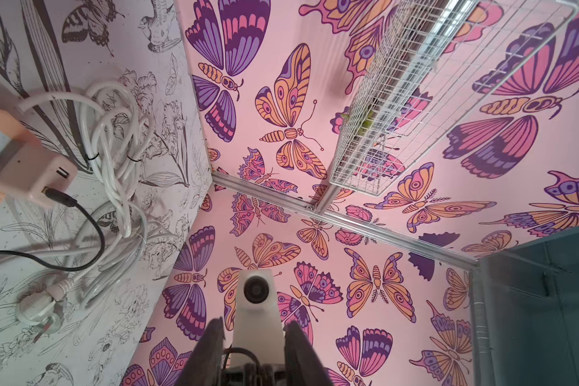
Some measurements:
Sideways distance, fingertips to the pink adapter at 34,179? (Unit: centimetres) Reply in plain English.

About 17.1 centimeters to the left.

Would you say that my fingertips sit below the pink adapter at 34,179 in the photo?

Yes.

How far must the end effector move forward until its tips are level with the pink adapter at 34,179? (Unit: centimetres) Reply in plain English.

10.4 centimeters.

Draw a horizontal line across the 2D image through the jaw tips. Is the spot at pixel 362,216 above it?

Yes.

